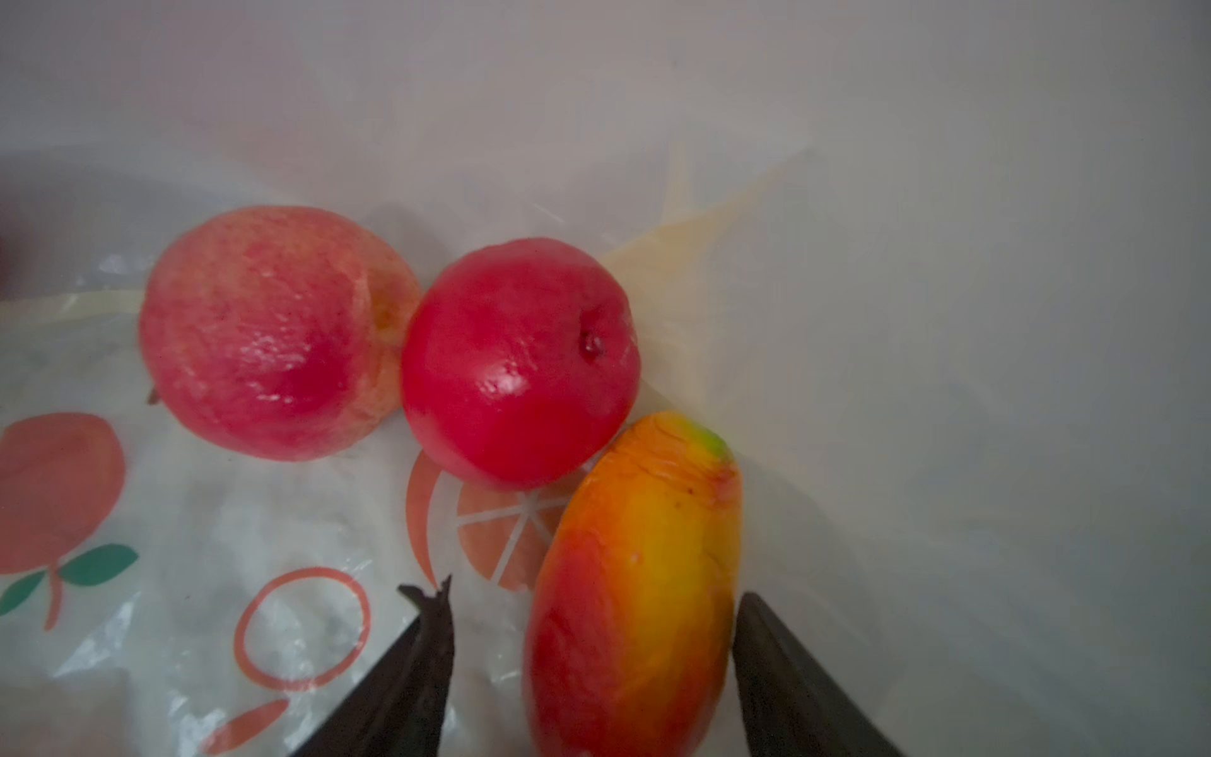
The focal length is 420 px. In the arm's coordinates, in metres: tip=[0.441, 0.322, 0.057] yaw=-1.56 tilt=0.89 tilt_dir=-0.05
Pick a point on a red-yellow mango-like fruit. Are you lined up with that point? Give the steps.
Red-yellow mango-like fruit: at (641, 576)
Going straight down, the gripper lands at: (598, 618)
Gap right in the picture ≈ 0.008 m
Gap up in the picture ≈ 0.009 m
Picture right, in the arm's axes = (cos(yaw), sin(yaw)) = (cos(-1.56), sin(-1.56)) = (0.011, -1.000)
Picture up, in the arm's axes = (-sin(yaw), cos(yaw)) = (1.000, 0.011)
Move = gap right × picture right + gap up × picture up = 0.008 × (0.011, -1.000) + 0.009 × (1.000, 0.011) = (0.009, -0.008) m
New position = tip + move = (0.441, 0.322) + (0.009, -0.008) = (0.450, 0.314) m
Distance to move = √(0.009² + (-0.008)²) = 0.012 m
Lined up (within 0.02 m)? 0.012 < 0.02, so yes
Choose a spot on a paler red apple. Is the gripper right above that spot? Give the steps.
Paler red apple: at (275, 333)
Going straight down, the gripper lands at: (598, 618)
Gap right in the picture ≈ -0.072 m
Gap up in the picture ≈ 0.053 m
Picture right, in the arm's axes = (cos(yaw), sin(yaw)) = (cos(-1.56), sin(-1.56)) = (0.011, -1.000)
Picture up, in the arm's axes = (-sin(yaw), cos(yaw)) = (1.000, 0.011)
Move = gap right × picture right + gap up × picture up = -0.072 × (0.011, -1.000) + 0.053 × (1.000, 0.011) = (0.052, 0.073) m
New position = tip + move = (0.441, 0.322) + (0.052, 0.073) = (0.493, 0.395) m
Distance to move = √(0.052² + 0.073²) = 0.090 m
Lined up (within 0.02 m)? 0.090 ≥ 0.02, so no
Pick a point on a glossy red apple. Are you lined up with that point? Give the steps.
Glossy red apple: at (518, 364)
Going straight down, the gripper lands at: (598, 618)
Gap right in the picture ≈ -0.019 m
Gap up in the picture ≈ 0.048 m
Picture right, in the arm's axes = (cos(yaw), sin(yaw)) = (cos(-1.56), sin(-1.56)) = (0.011, -1.000)
Picture up, in the arm's axes = (-sin(yaw), cos(yaw)) = (1.000, 0.011)
Move = gap right × picture right + gap up × picture up = -0.019 × (0.011, -1.000) + 0.048 × (1.000, 0.011) = (0.048, 0.020) m
New position = tip + move = (0.441, 0.322) + (0.048, 0.020) = (0.489, 0.342) m
Distance to move = √(0.048² + 0.020²) = 0.052 m
Lined up (within 0.02 m)? 0.052 ≥ 0.02, so no
